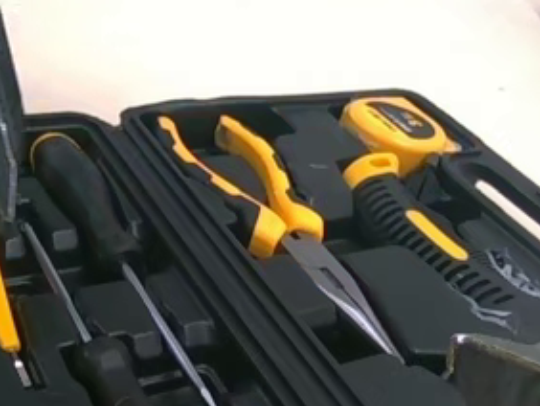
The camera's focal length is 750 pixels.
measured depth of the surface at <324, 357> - 9.8 inches
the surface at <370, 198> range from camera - 13.7 inches
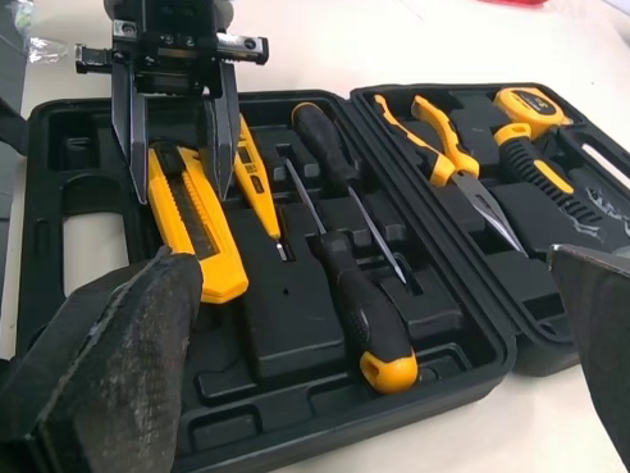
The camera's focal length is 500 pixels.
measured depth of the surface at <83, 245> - 9.7 inches
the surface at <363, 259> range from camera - 10.1 inches
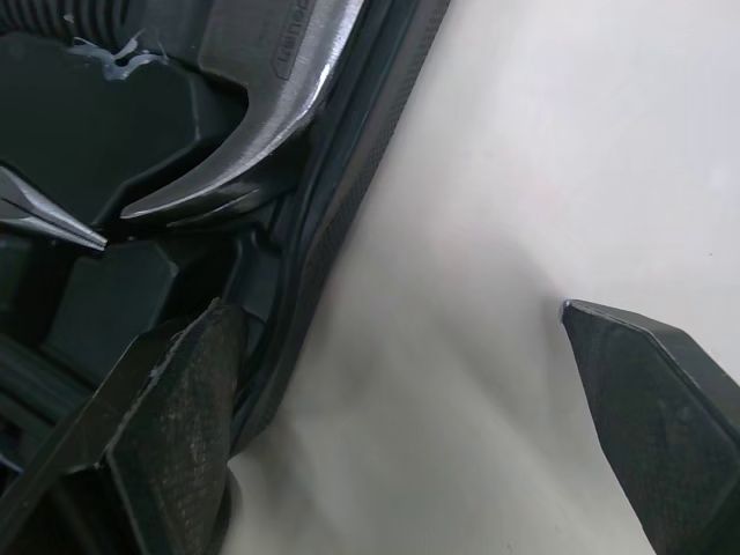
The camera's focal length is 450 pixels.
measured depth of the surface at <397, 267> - 4.8 inches
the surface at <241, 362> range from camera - 4.3 inches
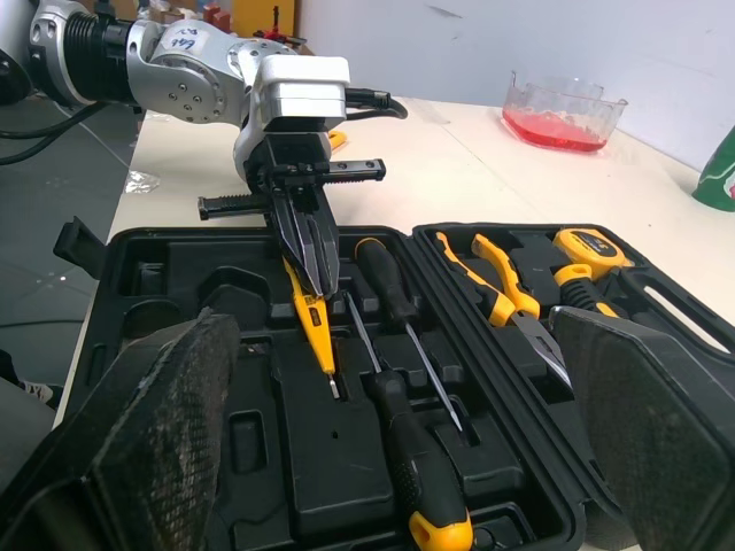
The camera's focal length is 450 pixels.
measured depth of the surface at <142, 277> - 10.9 inches
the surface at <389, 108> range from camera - 13.1 inches
